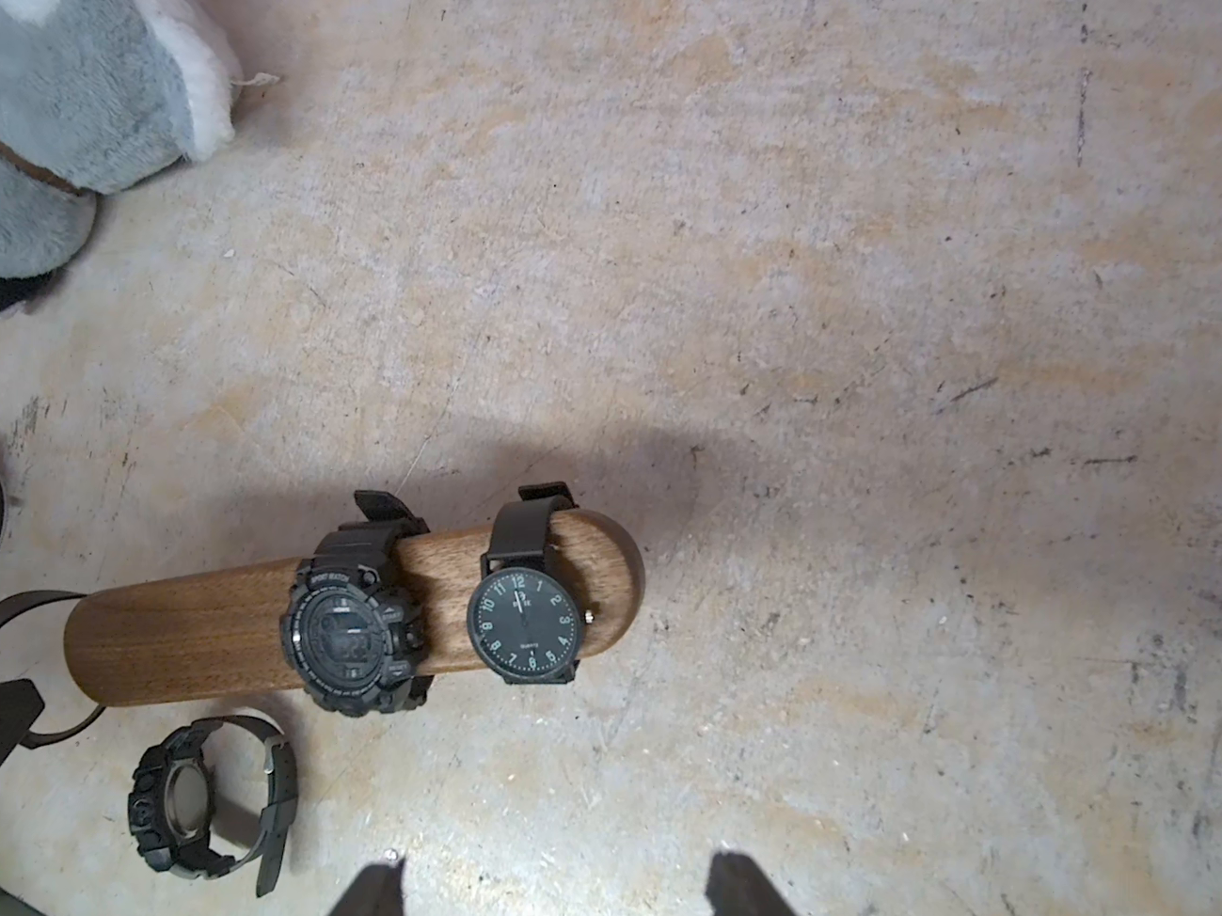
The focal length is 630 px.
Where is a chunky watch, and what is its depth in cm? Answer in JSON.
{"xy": [176, 783], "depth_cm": 31.2}
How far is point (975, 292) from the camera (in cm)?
27.2
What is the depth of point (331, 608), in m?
0.224
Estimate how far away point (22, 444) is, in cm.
43.0
